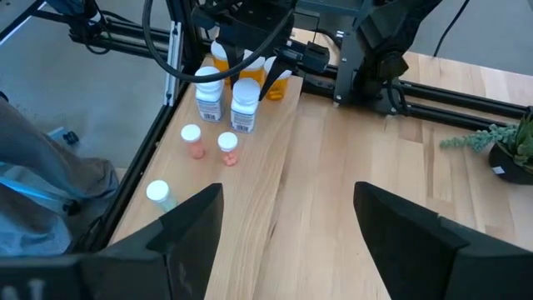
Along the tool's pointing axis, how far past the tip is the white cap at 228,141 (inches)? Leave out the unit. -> 9.8
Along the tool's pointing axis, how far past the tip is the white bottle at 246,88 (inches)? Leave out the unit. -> 11.6
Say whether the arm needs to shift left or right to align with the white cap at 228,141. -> left
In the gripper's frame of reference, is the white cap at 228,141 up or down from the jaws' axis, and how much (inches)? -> down 2.6
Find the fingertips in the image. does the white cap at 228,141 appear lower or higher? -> higher
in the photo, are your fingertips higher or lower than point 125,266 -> higher
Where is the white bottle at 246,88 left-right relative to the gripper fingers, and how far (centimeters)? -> left 3.8
